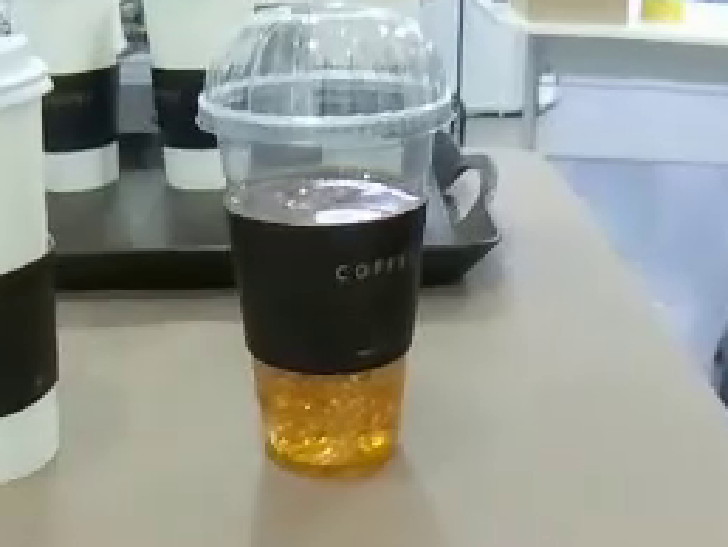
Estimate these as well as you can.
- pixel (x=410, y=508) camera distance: 15 inches
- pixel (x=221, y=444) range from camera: 17 inches
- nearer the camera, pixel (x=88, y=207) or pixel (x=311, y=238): Pixel (x=311, y=238)
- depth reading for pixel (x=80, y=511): 15 inches
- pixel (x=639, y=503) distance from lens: 15 inches
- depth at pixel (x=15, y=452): 15 inches
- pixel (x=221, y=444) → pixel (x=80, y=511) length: 3 inches
